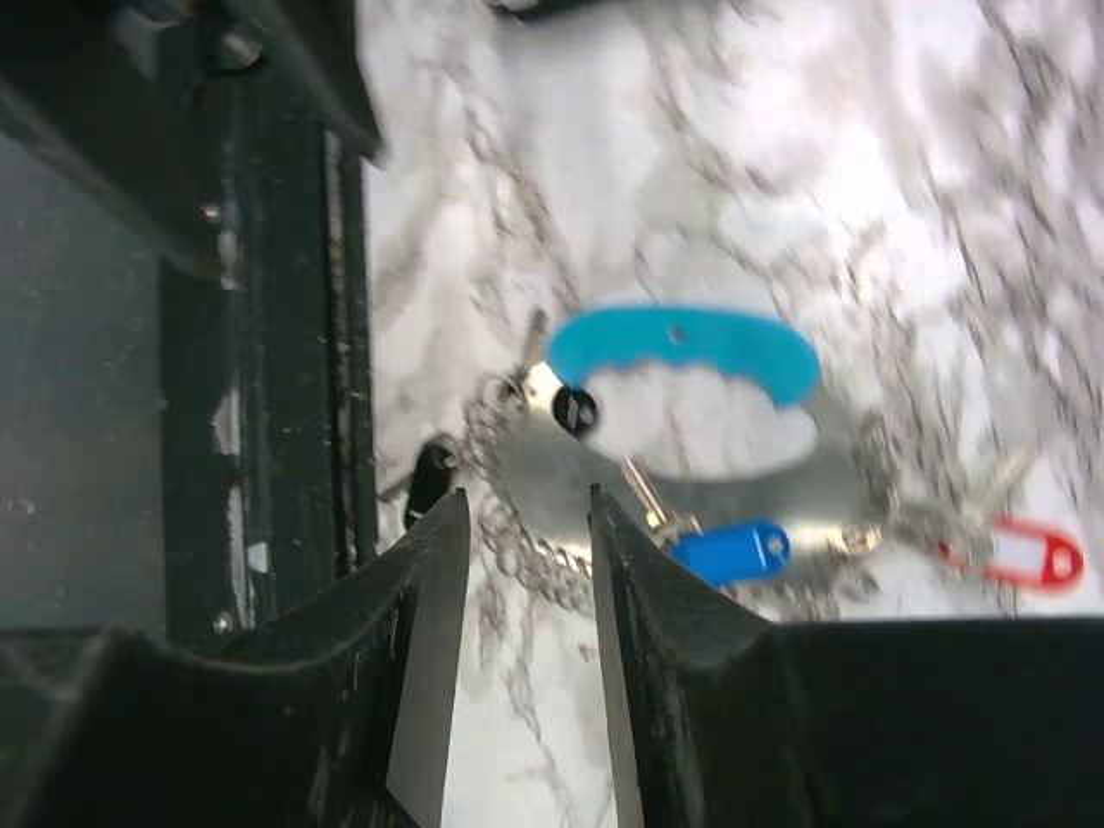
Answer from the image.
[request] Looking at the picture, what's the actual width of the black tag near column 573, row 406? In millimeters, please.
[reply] 24 mm
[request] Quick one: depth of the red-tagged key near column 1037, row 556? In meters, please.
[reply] 0.243 m
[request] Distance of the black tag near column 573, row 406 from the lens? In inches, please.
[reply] 12.1 in
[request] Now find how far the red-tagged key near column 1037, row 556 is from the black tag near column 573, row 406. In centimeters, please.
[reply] 18.8 cm
